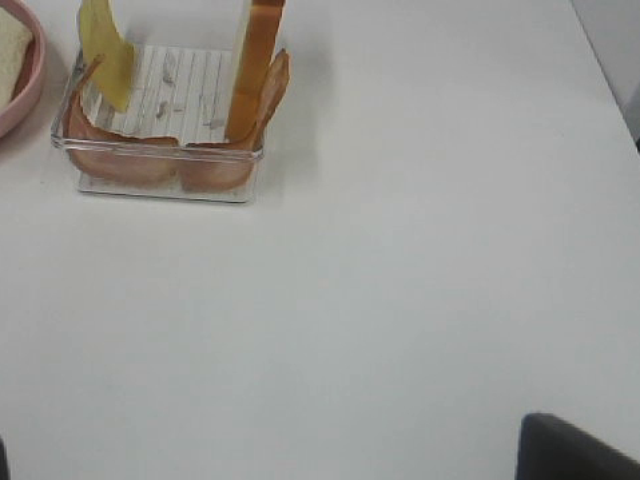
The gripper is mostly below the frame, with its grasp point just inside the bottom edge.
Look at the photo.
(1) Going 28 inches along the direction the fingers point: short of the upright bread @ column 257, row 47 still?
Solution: No.
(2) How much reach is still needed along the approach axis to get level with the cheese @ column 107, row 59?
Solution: Approximately 41.8 centimetres.
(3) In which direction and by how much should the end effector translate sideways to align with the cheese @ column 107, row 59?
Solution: Roughly 9.7 centimetres left for the cheese @ column 107, row 59.
